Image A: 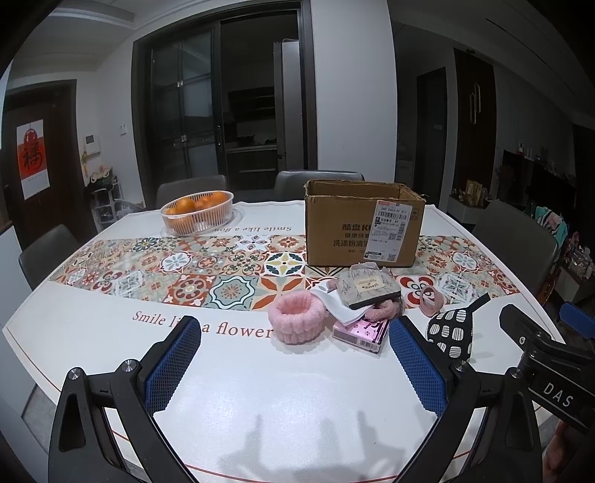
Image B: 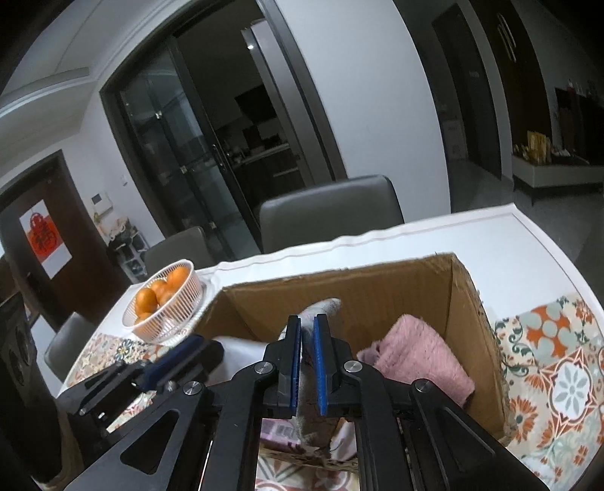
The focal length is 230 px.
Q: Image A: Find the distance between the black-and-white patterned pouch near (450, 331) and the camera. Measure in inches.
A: 9.6 inches.
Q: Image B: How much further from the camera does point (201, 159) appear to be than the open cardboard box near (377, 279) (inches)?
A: 49.3 inches.
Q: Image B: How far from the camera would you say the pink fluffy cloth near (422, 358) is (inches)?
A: 5.4 inches.
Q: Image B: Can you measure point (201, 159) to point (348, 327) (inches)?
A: 64.7 inches.
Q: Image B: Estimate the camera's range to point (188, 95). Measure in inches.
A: 43.8 inches.
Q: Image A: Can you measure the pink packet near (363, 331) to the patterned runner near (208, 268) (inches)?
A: 14.2 inches.
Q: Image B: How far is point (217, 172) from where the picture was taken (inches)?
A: 58.7 inches.
